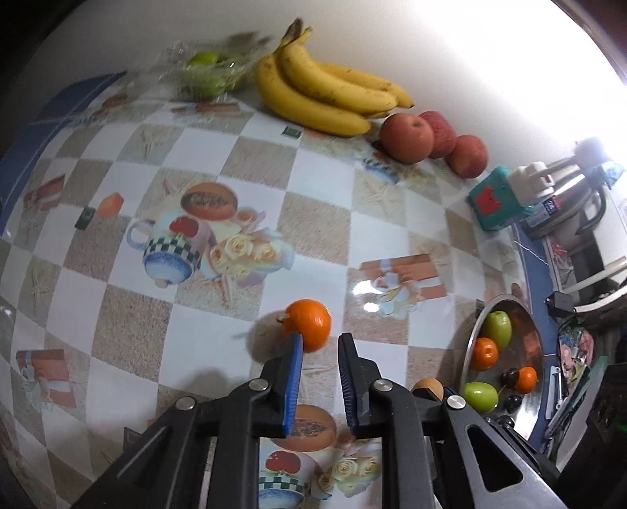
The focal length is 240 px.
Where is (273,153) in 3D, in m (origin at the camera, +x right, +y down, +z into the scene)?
(-0.046, -0.127, 0.225)

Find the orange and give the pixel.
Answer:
(307,329)

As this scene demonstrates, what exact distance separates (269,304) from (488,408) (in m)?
0.24

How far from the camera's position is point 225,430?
5.4 centimetres

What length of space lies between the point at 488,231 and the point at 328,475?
15.49 inches

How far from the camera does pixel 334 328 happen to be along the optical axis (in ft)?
0.62

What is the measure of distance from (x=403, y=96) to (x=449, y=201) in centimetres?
16.8

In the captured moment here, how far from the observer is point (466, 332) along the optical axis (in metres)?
0.23

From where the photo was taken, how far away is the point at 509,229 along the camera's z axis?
13.85 inches

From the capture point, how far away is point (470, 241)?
282mm

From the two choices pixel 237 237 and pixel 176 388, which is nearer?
pixel 176 388

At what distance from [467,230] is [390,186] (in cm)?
13.4

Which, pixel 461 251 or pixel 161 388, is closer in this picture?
pixel 161 388

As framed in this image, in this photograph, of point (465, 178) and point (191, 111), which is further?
point (465, 178)

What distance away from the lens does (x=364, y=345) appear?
0.626 feet

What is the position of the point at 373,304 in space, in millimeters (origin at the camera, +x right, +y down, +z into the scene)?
(49, 25, 205)

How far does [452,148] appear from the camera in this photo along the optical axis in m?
0.30

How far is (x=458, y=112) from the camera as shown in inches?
11.76
